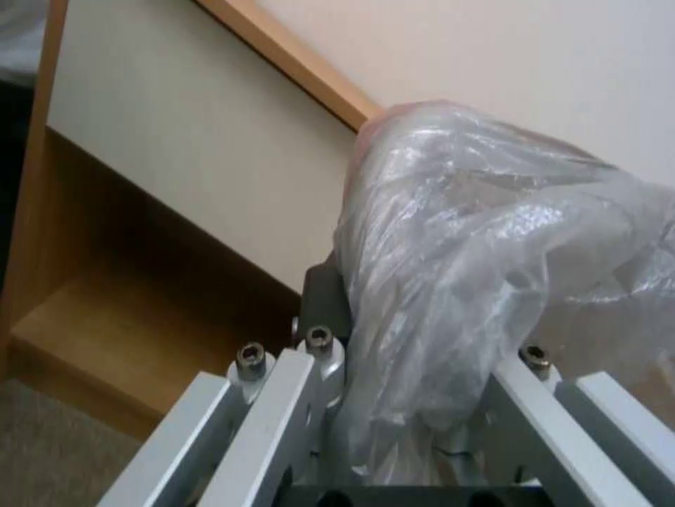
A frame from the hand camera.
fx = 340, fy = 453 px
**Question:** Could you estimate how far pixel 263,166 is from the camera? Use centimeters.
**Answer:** Approximately 33.7 cm

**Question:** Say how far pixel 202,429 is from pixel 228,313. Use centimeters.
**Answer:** Approximately 59.1 cm

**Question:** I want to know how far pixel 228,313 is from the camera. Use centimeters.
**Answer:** Approximately 64.1 cm

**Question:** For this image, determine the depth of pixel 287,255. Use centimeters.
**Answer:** Approximately 36.9 cm

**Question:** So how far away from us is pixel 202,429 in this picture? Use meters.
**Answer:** Approximately 0.078 m

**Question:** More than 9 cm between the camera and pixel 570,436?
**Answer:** No

